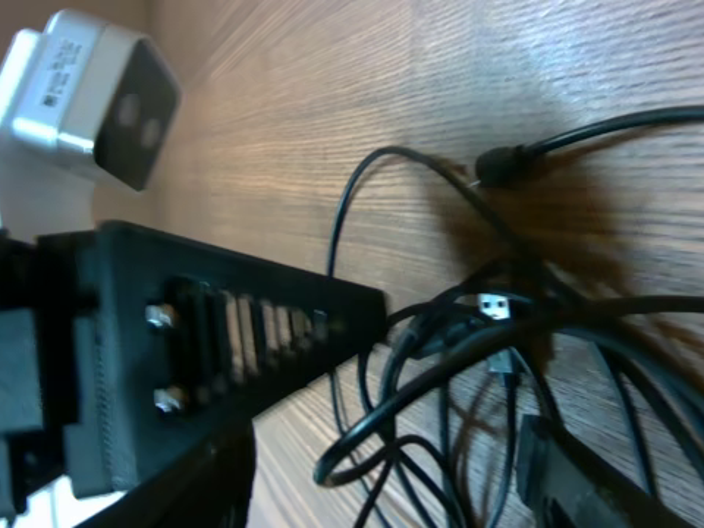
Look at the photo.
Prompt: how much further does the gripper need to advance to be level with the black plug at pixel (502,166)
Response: 0.083 m

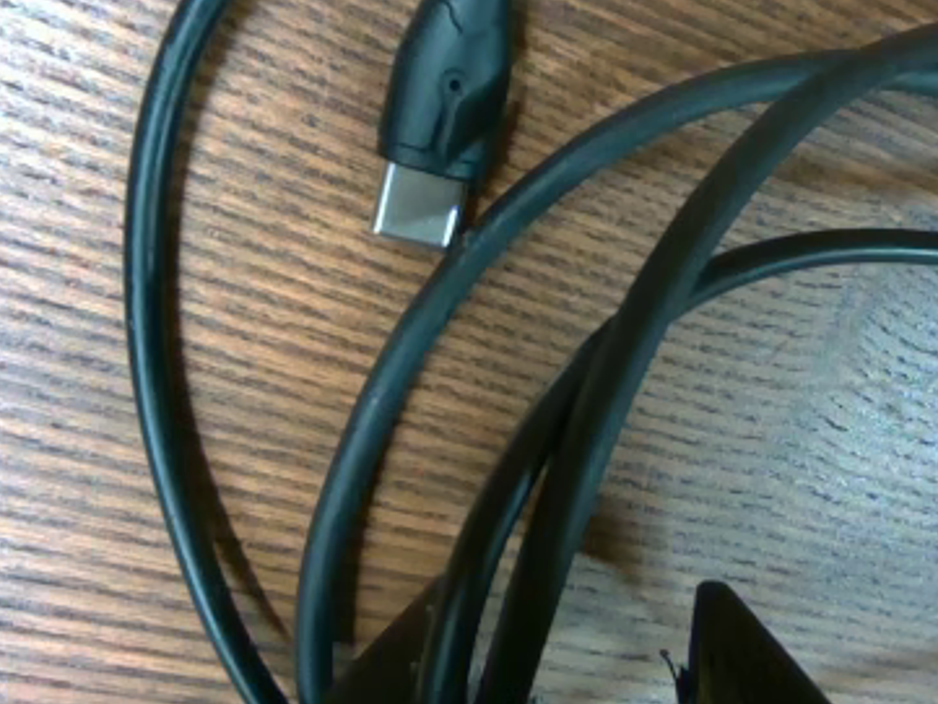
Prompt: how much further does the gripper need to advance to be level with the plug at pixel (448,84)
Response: 0.008 m

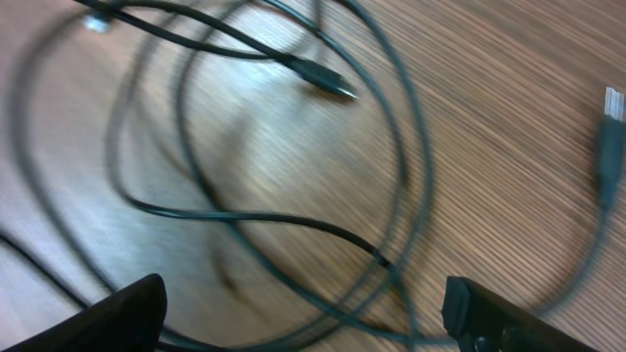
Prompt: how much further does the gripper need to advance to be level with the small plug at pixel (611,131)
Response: 0.054 m

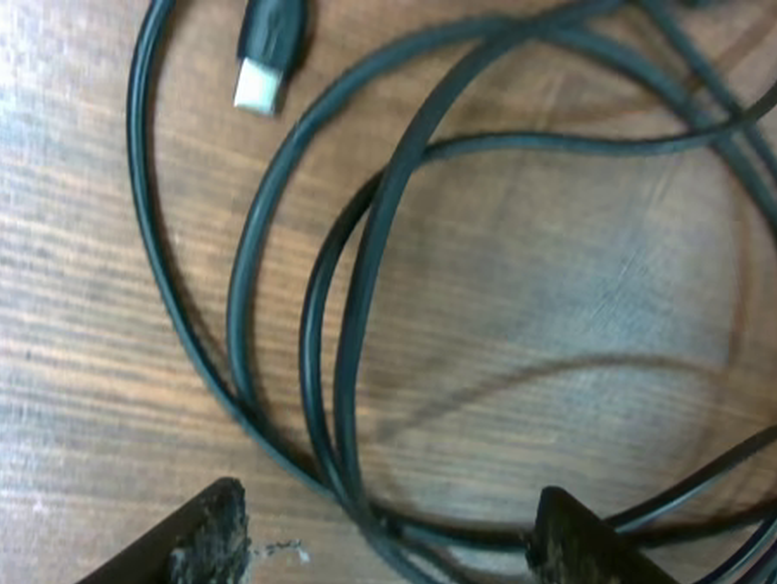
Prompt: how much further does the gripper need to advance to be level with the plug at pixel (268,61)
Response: 0.041 m

